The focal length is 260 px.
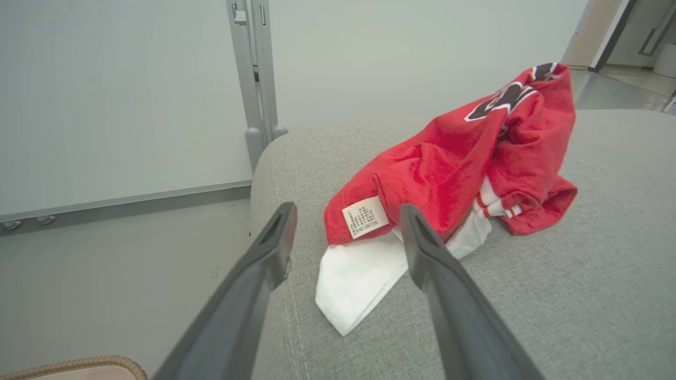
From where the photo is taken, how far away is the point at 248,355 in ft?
0.212

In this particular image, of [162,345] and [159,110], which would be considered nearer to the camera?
[162,345]

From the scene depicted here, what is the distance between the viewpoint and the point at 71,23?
0.448m

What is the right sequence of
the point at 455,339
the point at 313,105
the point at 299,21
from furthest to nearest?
the point at 313,105, the point at 299,21, the point at 455,339

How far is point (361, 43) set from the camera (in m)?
0.633

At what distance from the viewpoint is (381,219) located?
202 mm

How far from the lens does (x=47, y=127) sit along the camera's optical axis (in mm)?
527

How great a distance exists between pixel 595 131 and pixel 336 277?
528 mm

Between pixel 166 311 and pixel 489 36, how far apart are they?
105.8 centimetres

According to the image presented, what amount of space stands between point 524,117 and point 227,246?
65.9 cm

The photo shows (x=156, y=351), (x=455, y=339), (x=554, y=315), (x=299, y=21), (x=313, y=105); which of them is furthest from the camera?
(x=313, y=105)

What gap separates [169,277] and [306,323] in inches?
20.95

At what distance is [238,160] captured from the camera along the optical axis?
28.16 inches

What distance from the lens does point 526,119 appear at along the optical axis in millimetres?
174

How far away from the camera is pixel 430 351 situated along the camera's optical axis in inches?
6.35

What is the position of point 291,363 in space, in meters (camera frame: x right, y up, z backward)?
(-0.032, -0.125, -0.183)

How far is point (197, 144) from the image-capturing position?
655 millimetres

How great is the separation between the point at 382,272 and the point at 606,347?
0.489ft

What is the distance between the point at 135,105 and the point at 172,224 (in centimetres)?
31.9

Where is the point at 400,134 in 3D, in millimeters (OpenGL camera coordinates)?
(94, 81, -386)

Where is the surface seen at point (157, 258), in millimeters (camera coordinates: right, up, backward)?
(-432, -168, -617)

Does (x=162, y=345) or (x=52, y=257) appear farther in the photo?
(x=52, y=257)

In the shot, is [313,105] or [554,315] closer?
[554,315]
